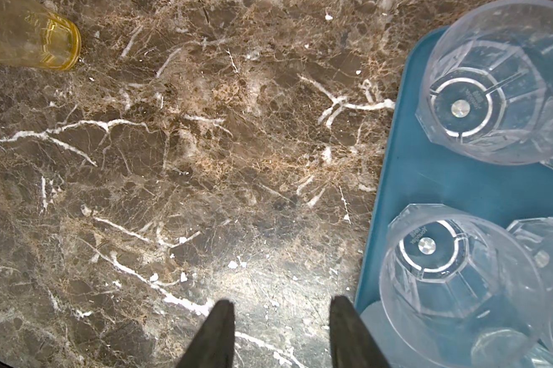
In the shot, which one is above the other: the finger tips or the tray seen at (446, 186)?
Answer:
The tray seen at (446, 186)
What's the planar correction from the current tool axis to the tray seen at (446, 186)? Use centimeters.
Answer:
Right by 13.9 cm / down by 4.3 cm
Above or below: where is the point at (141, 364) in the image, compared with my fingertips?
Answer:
Below
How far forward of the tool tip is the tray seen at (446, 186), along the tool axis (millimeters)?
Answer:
~142 mm
